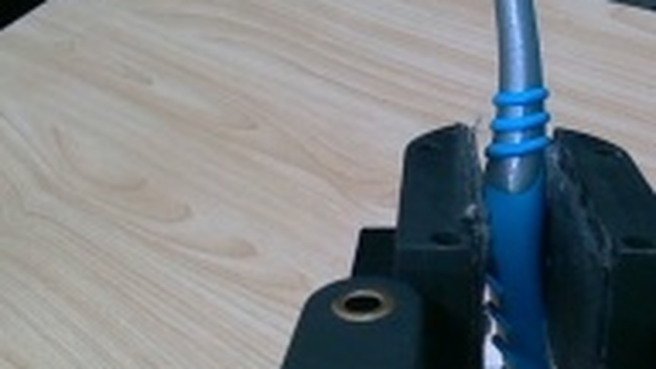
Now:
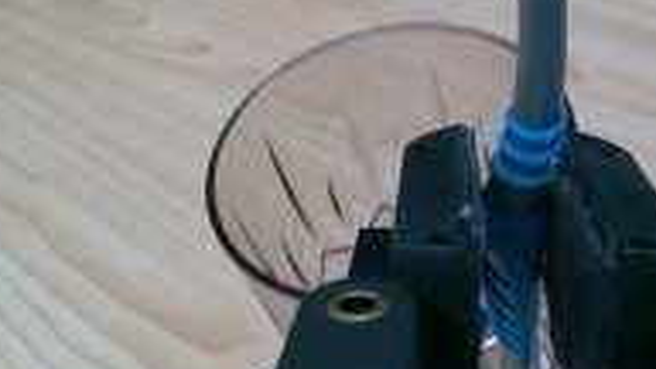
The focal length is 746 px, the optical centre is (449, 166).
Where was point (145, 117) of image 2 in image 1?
[189, 336]
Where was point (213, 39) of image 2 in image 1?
[258, 238]
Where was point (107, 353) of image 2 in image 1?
out of view
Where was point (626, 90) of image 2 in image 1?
out of view
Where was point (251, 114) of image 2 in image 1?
out of view
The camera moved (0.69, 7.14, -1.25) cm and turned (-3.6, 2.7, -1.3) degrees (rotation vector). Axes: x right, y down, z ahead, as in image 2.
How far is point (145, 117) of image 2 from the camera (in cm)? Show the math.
Match in image 1: (189, 336)
Lens distortion: small
Corrected for the turn = (189, 336) rotated by (3.6, -2.7, 1.3) degrees = (149, 284)
Shift in y = 284 - 117 = 167 px
Pixels from centre = 284 - 166 = 118 px
Depth = (focal length × move down - pixels from centre × move ahead) / shift = (746 × 7.14 - 118 × (-1.25)) / 167 = (5326.44 - (-147.5)) / 167 = 5473.94 / 167 = 32.8 cm
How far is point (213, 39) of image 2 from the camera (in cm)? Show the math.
Match in image 1: (258, 238)
Lens distortion: small
Corrected for the turn = (258, 238) rotated by (3.6, -2.7, 1.3) degrees = (220, 187)
Shift in y = 187 - 39 = 148 px
Pixels from centre = 187 - 166 = 21 px
Depth = (focal length × move down - pixels from centre × move ahead) / shift = (746 × 7.14 - 21 × (-1.25)) / 148 = (5326.44 - (-26.25)) / 148 = 5352.69 / 148 = 36.2 cm
